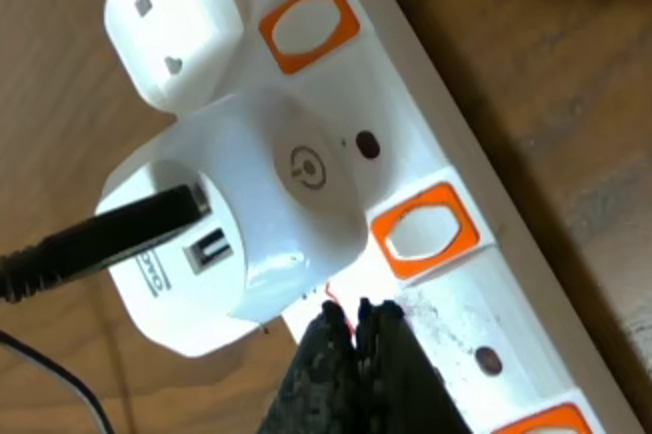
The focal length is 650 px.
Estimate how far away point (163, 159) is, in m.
0.137
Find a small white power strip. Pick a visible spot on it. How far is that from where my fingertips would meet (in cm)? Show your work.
Where the fingertips would meet: pixel (334, 369), depth ≈ 9.5 cm
Small white power strip: pixel (255, 17), depth ≈ 15.5 cm
Forward = object depth - fingertip depth = 15.5 - 9.5 = 6.0 cm
Right of the fingertips ≈ -1.9 cm
Down from the fingertips ≈ -6.2 cm
Distance = √(forward² + right² + down²) = √(6.0² + (-1.9)² + (-6.2)²) = 8.8 cm
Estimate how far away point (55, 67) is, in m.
0.255
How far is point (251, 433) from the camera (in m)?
0.234
